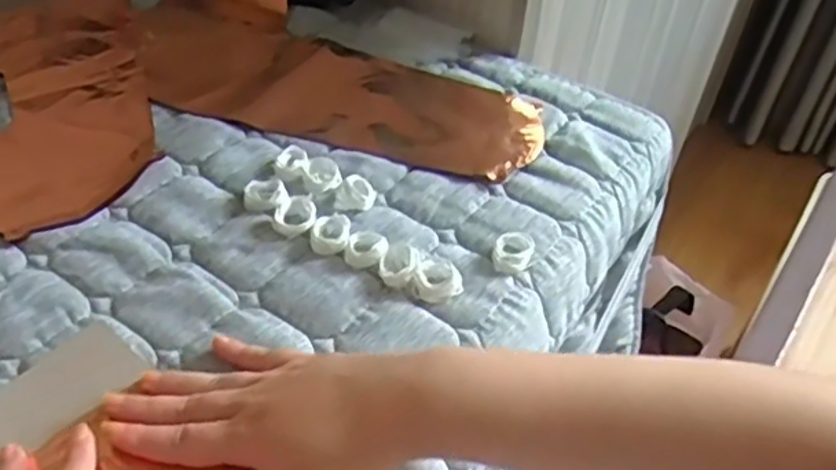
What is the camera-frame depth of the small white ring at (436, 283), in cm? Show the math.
Edge pixels: (409, 282), (462, 282)
Actual size across the line of sight ≈ 3.5 cm
Size in pixels = 462 − 409 = 53 px
Focal length ≈ 770 px
Depth = focal length × actual size ÷ size in pixels = 770 × 3.5 ÷ 53 = 50.8 cm
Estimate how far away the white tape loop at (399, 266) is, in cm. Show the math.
Edge pixels: (407, 244), (387, 286)
Actual size across the line of sight ≈ 3.1 cm
Size in pixels = √((407 − 387)² + (286 − 244)²) = 47 px
Depth = focal length × actual size ÷ size in pixels = 770 × 3.1 ÷ 47 = 50.8 cm
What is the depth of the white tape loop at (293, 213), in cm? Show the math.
Edge pixels: (272, 217), (316, 217)
Actual size across the line of sight ≈ 3.1 cm
Size in pixels = 316 − 272 = 44 px
Depth = focal length × actual size ÷ size in pixels = 770 × 3.1 ÷ 44 = 54.2 cm
